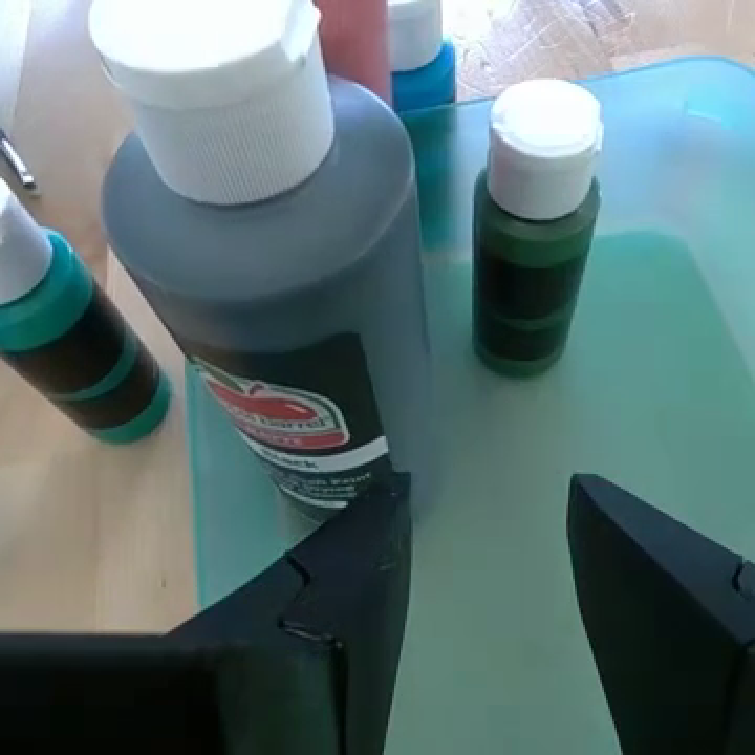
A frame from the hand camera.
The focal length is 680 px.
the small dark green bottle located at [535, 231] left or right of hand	right
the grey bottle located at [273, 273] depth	9.8 cm
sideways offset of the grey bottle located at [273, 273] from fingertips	left: 3.2 cm
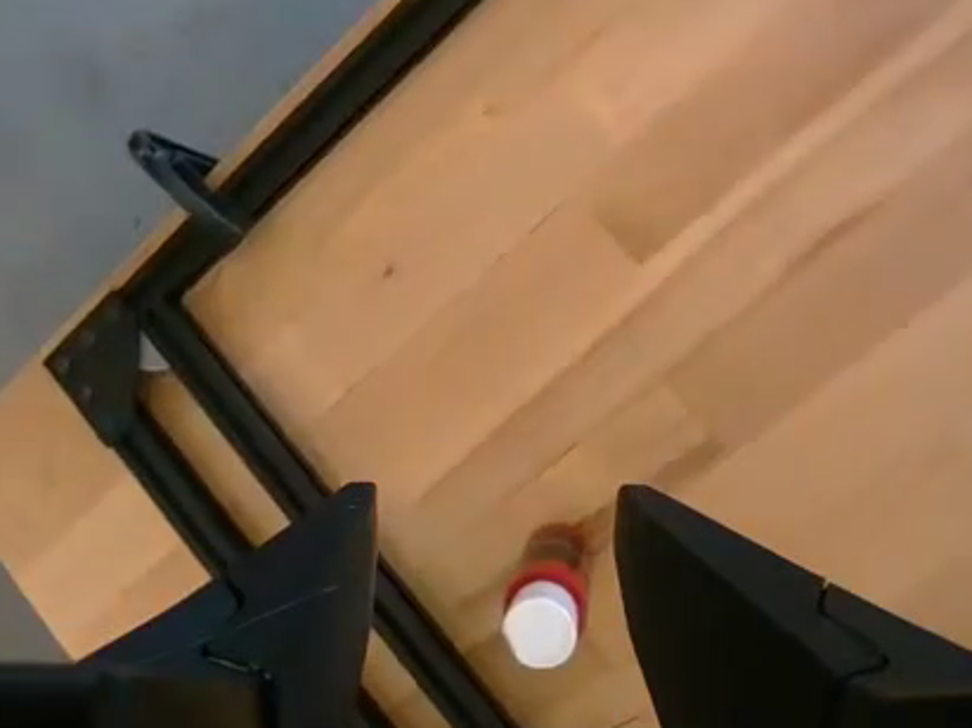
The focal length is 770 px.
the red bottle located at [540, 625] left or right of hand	right
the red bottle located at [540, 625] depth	28.2 cm
